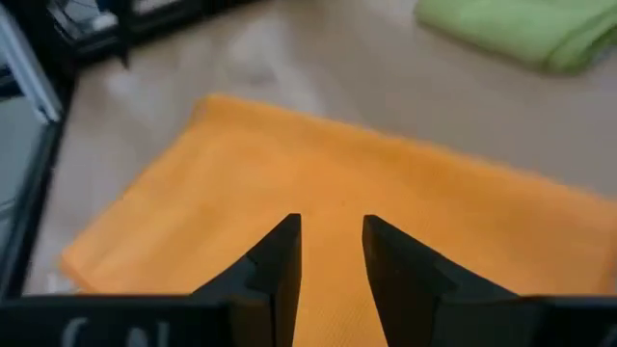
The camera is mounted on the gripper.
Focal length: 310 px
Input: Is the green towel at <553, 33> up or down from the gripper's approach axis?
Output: In the gripper frame, pointing straight at the green towel at <553, 33> requires the gripper to move up.
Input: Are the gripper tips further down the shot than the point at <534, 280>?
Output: No.
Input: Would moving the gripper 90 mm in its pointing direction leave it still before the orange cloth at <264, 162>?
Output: yes
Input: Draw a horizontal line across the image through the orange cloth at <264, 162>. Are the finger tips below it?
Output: Yes.
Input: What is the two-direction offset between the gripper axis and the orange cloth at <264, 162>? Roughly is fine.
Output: The gripper should go 46 mm left and 23 mm down.
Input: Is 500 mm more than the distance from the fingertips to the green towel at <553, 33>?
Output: yes
